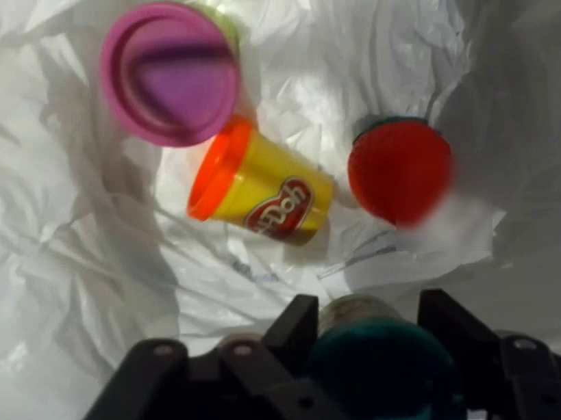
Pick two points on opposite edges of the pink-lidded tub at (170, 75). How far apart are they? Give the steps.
Physical size ≈ 5.0 cm
Edge pixels: (111, 108), (228, 41)
Size in pixels = √((228 − 111)² + (108 − 41)²) = 135 px
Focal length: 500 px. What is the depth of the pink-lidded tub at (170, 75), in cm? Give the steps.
Depth = focal length × physical size ÷ size in pixels = 500 × 5.0 ÷ 135 = 18.5 cm
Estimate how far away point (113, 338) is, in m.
0.215
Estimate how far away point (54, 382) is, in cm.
19.6
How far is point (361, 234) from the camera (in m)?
0.257
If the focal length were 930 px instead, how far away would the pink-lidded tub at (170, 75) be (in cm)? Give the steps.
Depth = focal length × physical size ÷ size in pixels = 930 × 5.0 ÷ 135 = 34.4 cm
